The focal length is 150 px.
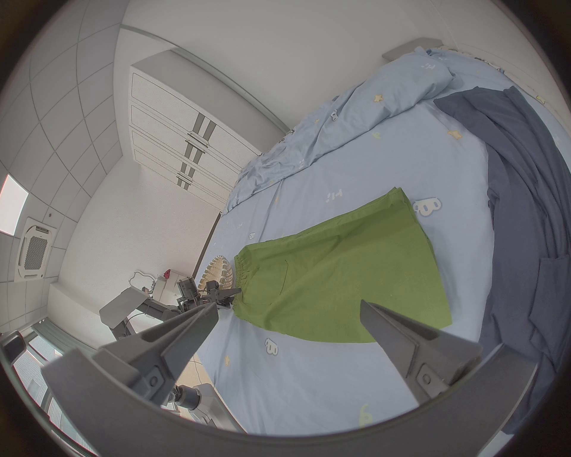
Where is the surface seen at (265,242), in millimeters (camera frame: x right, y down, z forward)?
(-52, 35, 406)

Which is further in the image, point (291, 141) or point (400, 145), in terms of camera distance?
point (291, 141)

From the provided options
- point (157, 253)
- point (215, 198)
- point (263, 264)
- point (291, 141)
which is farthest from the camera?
point (157, 253)

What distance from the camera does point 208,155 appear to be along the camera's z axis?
1.42m

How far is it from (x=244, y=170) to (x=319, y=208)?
981mm

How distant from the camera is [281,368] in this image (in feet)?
0.85

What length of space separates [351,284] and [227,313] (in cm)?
49.1

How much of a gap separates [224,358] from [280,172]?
786mm

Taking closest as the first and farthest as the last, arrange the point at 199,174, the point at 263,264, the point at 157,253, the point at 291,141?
the point at 263,264, the point at 291,141, the point at 199,174, the point at 157,253

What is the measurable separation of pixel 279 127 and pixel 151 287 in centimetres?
371.8

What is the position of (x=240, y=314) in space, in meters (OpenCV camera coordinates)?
(-0.127, 0.243, 0.394)

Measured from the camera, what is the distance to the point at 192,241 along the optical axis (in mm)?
3052

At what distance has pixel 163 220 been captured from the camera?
262.6 centimetres

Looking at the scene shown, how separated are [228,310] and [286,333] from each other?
13.77 inches

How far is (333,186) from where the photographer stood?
0.42m

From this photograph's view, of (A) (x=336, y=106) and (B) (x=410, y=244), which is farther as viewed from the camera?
(A) (x=336, y=106)

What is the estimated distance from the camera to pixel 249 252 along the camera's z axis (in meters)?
0.47

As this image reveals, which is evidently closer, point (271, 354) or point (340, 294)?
point (340, 294)

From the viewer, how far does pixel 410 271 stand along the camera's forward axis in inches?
6.41

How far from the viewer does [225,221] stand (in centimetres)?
117.3

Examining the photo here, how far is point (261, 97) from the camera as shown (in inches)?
48.32

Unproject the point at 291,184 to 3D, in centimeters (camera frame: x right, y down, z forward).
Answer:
(2.6, -18.7, 62.5)

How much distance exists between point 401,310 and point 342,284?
3.75 inches
